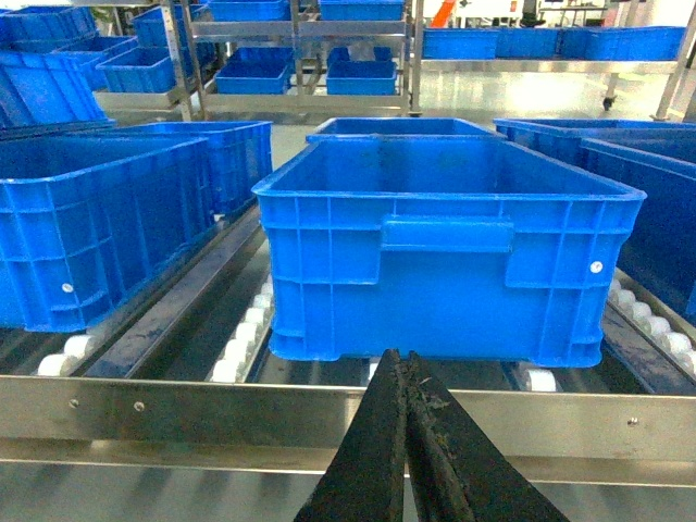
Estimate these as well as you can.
d(the point at (305, 165), the point at (353, 256)) (cm) ... 24.1
farther target (the point at (353, 256), the point at (160, 153)) ... point at (160, 153)
the point at (26, 305) / the point at (211, 426) distance (cm) ... 25.1
distance from camera to the point at (633, 206) (cm) ... 34.7
direct distance the point at (437, 271)–the point at (633, 206) (cm) ... 16.3
the point at (211, 426) camera range (cm) ... 36.6
the point at (437, 271) depth value (cm) ... 37.3
